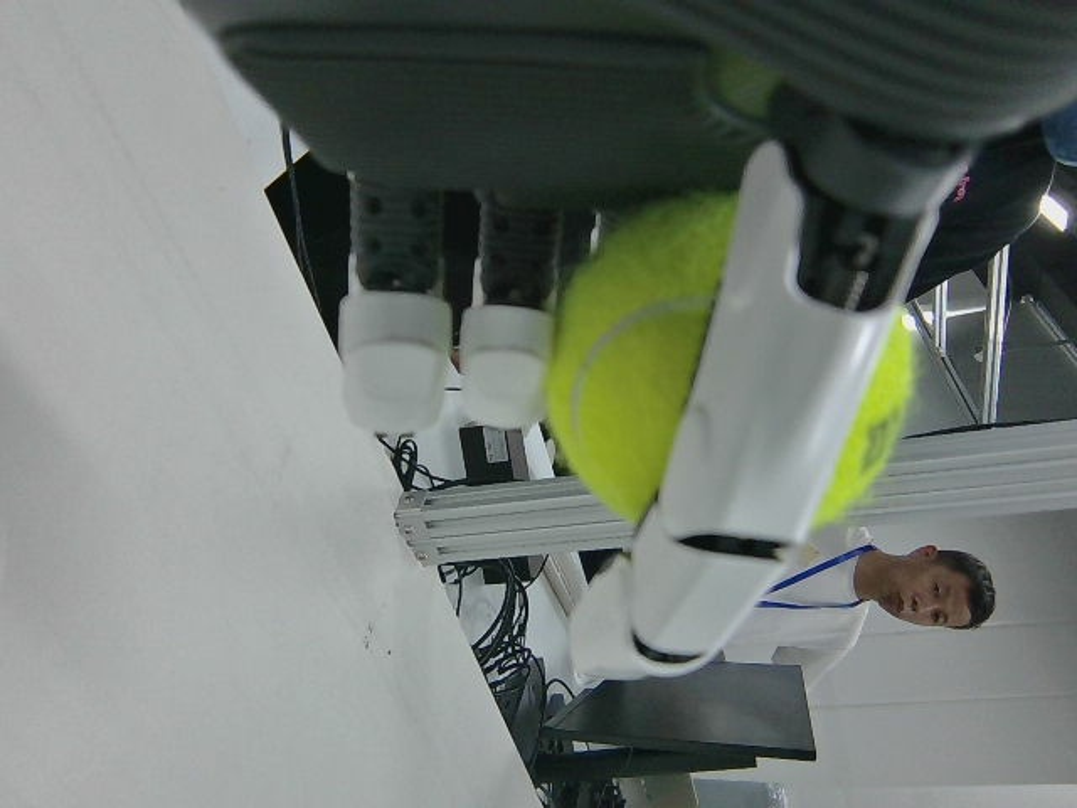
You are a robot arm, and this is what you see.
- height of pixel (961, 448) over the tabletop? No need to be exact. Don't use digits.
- forty-six centimetres
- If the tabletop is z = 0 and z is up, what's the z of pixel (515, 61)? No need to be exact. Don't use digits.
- twenty-nine centimetres
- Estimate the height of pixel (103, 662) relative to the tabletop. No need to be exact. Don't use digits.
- zero centimetres
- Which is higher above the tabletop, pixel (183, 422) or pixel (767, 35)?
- pixel (767, 35)
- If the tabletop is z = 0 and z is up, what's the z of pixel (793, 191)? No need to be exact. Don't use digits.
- thirty-one centimetres
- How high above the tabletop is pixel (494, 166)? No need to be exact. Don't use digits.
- twenty-eight centimetres
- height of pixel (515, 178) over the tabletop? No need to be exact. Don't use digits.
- twenty-eight centimetres
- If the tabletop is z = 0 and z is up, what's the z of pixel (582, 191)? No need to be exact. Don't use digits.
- twenty-nine centimetres
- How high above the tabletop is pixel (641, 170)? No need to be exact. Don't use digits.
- thirty centimetres
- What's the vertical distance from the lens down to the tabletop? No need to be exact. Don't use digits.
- thirty-one centimetres
